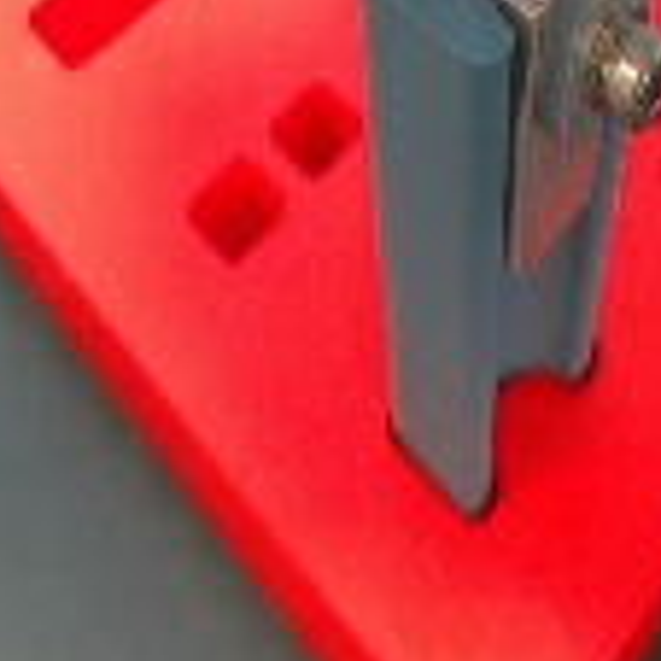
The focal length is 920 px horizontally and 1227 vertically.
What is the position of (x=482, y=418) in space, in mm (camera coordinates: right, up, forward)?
(27, -12, 162)

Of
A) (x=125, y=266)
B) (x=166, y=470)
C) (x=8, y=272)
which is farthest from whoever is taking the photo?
(x=8, y=272)

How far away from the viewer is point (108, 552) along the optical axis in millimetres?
234

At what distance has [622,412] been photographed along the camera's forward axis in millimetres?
179

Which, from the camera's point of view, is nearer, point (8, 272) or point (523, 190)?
point (523, 190)

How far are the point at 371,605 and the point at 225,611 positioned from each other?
66 millimetres

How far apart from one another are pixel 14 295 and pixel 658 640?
0.190 metres

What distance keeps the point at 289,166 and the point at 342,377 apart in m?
0.046

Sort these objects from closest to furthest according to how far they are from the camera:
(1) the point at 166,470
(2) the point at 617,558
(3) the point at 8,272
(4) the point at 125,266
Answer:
(2) the point at 617,558 → (4) the point at 125,266 → (1) the point at 166,470 → (3) the point at 8,272

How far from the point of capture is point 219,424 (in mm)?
188

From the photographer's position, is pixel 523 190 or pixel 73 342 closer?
pixel 523 190

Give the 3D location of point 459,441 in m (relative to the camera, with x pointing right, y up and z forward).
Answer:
(0.024, -0.015, 0.165)

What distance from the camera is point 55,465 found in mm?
247

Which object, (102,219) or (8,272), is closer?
(102,219)

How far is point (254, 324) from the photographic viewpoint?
0.198 meters

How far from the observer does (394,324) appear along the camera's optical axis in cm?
16.4

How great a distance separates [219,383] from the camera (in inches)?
7.60

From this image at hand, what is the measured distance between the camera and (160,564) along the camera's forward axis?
0.231m

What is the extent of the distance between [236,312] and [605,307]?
3.11 inches

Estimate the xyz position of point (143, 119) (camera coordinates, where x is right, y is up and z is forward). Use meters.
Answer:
(-0.045, 0.038, 0.228)

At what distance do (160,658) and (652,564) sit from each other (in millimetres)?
117

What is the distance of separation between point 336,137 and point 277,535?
8.8cm

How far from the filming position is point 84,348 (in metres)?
0.252
